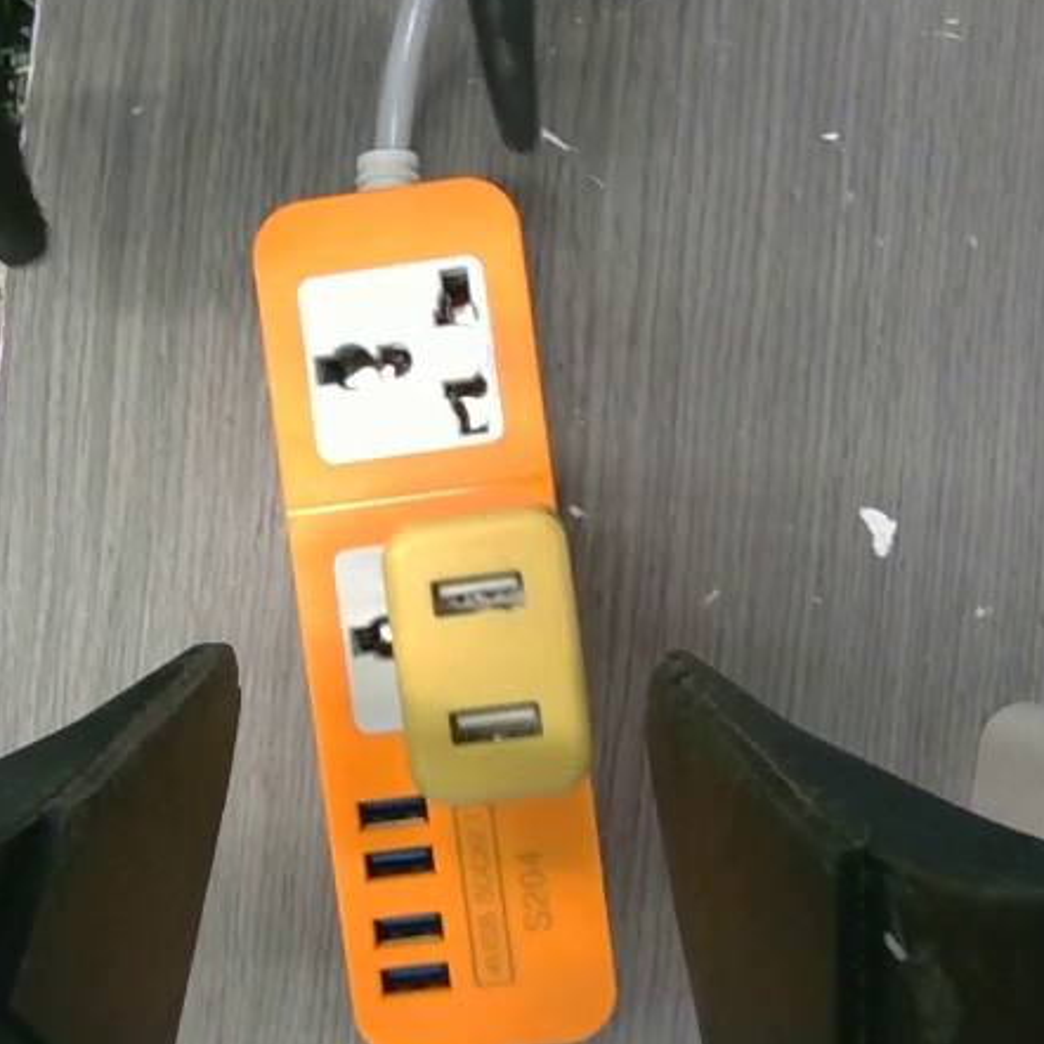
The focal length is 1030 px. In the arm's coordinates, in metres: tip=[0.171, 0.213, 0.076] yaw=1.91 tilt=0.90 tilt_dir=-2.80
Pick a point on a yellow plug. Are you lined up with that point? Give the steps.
Yellow plug: at (478, 568)
Going straight down, the gripper lands at: (434, 670)
Offset right in the image ≈ 0.006 m
Offset up in the image ≈ 0.015 m
Image right, in the arm's axes = (cos(yaw), sin(yaw)) = (cos(1.91), sin(1.91)) = (-0.333, 0.943)
Image up, in the arm's axes = (-sin(yaw), cos(yaw)) = (-0.943, -0.333)
Move = offset right · image right + offset up · image up = 0.006 · (-0.333, 0.943) + 0.015 · (-0.943, -0.333) = (-0.016, 0.001) m
Target = tip + move = (0.171, 0.213) + (-0.016, 0.001) = (0.155, 0.214) m
Length of the move = √((-0.016)² + 0.001²) = 0.016 m
Lined up (within 0.02 m)? 0.016 < 0.02, so yes
